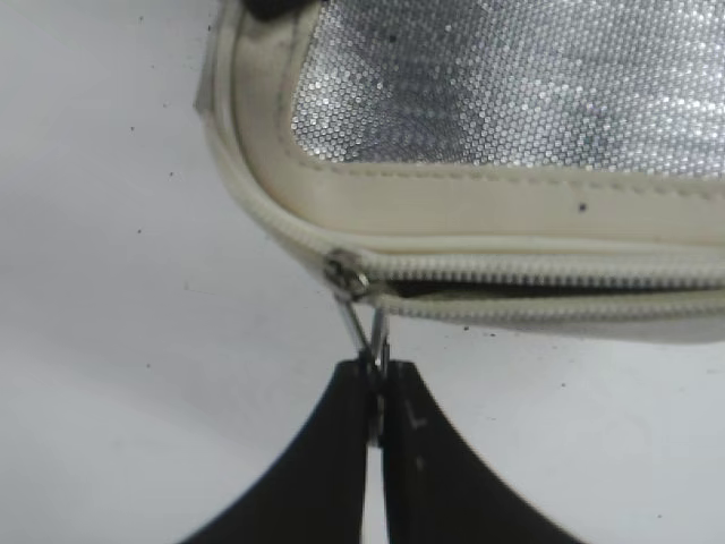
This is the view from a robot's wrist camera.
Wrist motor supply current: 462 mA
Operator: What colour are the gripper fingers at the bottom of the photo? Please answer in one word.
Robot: Black
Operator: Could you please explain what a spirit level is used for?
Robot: A spirit level is used to check whether a surface is perfectly horizontal or vertical.
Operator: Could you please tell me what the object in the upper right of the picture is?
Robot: It is a zippered pouch with a shiny, textured silver panel.
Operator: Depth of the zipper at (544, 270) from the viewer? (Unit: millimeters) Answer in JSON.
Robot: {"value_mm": 93}
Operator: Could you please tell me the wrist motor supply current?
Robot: It is 462 mA.
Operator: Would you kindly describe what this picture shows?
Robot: A dark gripper is at the metal pull of a zip on a cream and silver pouch, which rests on a white surface with small dark specks.
